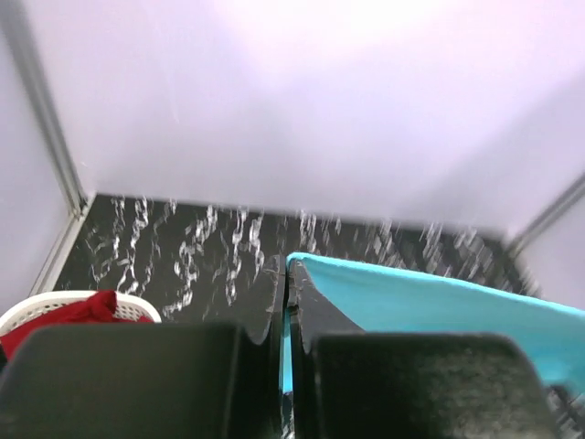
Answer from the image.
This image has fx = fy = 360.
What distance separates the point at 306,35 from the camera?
58.5 cm

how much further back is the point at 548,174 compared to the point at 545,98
15.8 cm

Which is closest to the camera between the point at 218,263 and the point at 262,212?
the point at 218,263

